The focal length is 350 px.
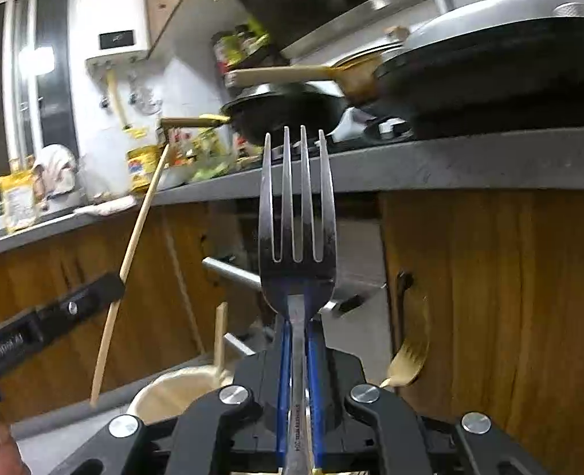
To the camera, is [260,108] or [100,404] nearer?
[260,108]

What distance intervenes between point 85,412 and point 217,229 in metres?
1.019

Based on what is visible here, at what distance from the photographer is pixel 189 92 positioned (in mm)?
1580

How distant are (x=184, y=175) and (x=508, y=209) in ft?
4.454

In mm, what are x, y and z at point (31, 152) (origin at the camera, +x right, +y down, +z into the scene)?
(-1401, -459, 1484)

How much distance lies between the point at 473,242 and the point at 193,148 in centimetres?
142.0

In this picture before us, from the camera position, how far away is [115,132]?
1.580 meters

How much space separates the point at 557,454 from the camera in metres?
0.238

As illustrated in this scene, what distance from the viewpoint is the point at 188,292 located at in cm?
132.4

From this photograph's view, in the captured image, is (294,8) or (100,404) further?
(100,404)

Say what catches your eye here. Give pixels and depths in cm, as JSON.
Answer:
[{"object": "cream ceramic utensil holder", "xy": [176, 389], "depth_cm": 24.8}, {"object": "steel fork", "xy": [297, 280], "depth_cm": 12.4}, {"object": "gold fork", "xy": [407, 357], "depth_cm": 20.3}]

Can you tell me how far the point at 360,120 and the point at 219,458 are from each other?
1.124 metres

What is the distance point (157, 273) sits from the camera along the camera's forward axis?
1.279m

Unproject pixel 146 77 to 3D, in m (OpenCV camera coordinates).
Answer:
(-0.778, -0.856, 1.636)

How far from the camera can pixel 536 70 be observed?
171 millimetres

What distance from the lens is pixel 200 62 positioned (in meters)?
1.591

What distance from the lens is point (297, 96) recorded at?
34.81 inches

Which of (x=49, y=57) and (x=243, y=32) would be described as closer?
(x=243, y=32)
